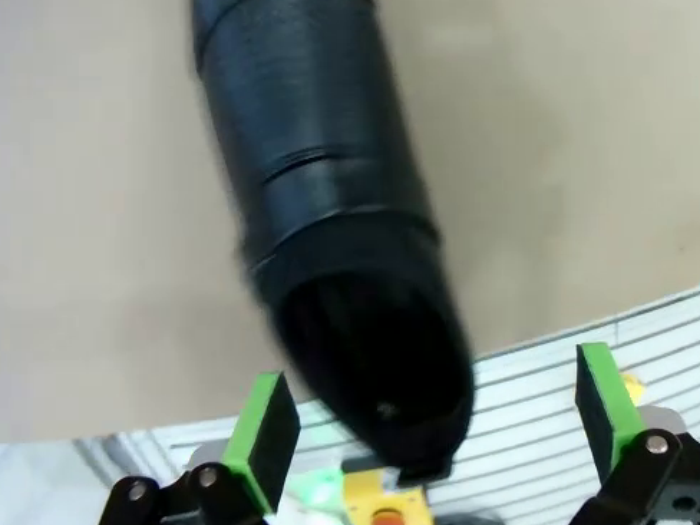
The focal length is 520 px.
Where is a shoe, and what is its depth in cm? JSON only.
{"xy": [310, 157], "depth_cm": 17.2}
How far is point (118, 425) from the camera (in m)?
0.29
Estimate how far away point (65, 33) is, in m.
0.21
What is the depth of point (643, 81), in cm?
24.7
